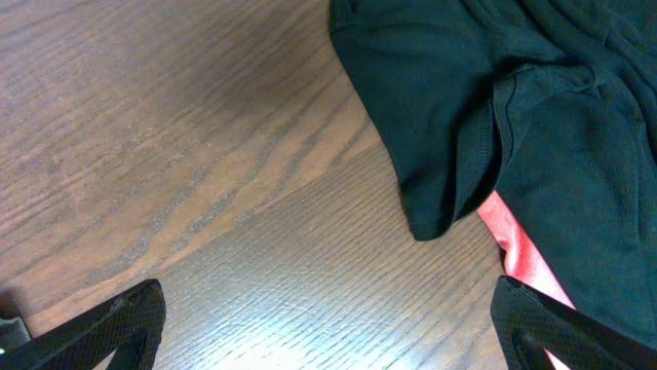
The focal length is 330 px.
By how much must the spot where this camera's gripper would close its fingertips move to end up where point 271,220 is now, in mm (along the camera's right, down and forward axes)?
(-39, -8, 146)

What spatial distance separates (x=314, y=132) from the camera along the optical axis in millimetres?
249

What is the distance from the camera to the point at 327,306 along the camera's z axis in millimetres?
240

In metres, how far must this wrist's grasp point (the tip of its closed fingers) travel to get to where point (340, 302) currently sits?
0.155

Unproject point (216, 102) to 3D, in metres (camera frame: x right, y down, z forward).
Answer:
(-0.080, -0.060, 0.244)

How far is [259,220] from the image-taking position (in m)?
0.240

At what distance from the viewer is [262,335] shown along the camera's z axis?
234 millimetres

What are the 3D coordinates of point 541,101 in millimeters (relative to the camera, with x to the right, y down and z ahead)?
(171, -65, 261)

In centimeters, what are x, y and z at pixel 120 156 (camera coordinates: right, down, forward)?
(-14.5, -1.9, 23.4)

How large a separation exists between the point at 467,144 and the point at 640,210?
0.162 m

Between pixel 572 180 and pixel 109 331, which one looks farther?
pixel 572 180

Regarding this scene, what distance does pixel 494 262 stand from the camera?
25.4 centimetres

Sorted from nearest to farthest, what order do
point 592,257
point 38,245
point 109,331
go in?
1. point 109,331
2. point 38,245
3. point 592,257

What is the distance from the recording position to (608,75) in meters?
0.262

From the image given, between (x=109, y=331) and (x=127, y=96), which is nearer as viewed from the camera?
(x=109, y=331)

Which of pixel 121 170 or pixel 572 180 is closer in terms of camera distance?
pixel 121 170

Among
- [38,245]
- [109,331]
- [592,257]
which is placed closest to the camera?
[109,331]

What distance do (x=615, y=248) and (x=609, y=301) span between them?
0.041 m

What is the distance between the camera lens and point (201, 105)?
0.243 meters

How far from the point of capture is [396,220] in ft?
0.819

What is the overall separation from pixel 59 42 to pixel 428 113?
0.896 feet

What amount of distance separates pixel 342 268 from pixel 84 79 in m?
0.230

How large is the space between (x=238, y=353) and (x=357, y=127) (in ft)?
0.600

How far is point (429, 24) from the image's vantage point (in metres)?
0.256

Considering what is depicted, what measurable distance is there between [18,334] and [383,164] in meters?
0.273

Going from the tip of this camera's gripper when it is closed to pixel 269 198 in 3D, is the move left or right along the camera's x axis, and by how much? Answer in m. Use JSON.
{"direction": "left", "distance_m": 0.040}

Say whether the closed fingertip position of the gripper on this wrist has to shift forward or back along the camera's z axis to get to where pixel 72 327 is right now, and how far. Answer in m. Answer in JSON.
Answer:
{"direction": "back", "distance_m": 0.029}
